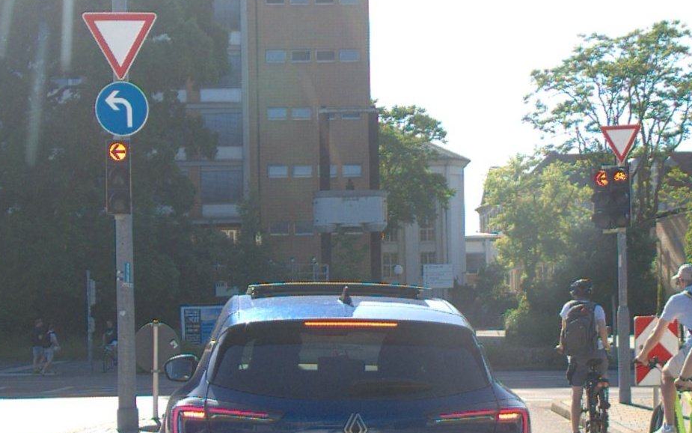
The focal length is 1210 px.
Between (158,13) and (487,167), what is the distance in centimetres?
6600

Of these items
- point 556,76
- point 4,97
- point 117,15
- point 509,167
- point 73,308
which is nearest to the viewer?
point 117,15

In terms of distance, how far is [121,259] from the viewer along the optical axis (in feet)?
182

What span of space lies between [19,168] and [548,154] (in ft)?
105

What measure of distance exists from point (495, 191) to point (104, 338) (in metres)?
34.9

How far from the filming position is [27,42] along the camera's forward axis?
55807 mm

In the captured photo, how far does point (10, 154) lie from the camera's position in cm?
5089

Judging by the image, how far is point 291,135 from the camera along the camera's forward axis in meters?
80.1

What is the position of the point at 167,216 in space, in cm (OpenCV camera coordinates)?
(-945, 3, 6411)

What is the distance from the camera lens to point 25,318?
51.2 metres

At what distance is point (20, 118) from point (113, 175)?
38.2ft

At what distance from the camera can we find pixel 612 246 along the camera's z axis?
3876 centimetres

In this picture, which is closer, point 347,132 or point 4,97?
point 4,97

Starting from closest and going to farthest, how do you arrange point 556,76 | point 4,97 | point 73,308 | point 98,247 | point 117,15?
point 117,15 < point 4,97 < point 98,247 < point 73,308 < point 556,76

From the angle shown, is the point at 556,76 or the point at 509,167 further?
the point at 509,167

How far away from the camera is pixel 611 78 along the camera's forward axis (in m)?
70.2

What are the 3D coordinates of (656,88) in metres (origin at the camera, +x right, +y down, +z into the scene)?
(17.99, -7.05, 70.66)

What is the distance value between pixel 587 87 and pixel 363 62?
15.1 metres

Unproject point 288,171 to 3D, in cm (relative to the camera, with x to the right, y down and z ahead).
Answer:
(-382, -278, 7996)

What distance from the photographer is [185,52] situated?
5547 cm

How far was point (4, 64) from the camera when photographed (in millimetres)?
50627

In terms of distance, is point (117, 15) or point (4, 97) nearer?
point (117, 15)

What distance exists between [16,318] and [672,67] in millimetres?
41235
